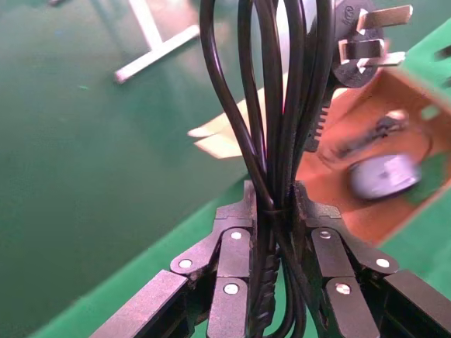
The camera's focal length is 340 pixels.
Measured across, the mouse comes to 6 cm.
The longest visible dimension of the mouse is 9 cm.
